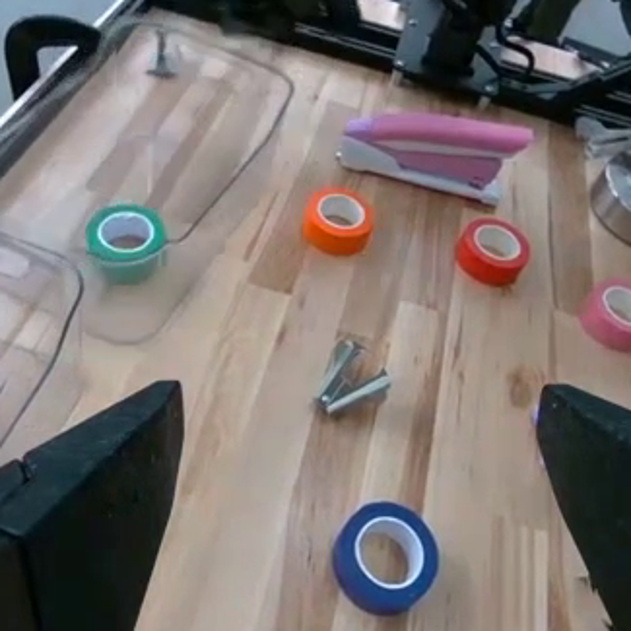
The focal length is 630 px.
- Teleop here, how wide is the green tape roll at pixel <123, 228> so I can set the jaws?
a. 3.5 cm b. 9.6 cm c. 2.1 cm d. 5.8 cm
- d
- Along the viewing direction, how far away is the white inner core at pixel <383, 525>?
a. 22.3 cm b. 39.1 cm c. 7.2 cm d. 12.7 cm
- b
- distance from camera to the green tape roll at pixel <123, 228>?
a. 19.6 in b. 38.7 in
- a
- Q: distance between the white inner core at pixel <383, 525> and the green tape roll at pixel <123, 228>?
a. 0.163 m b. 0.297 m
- b
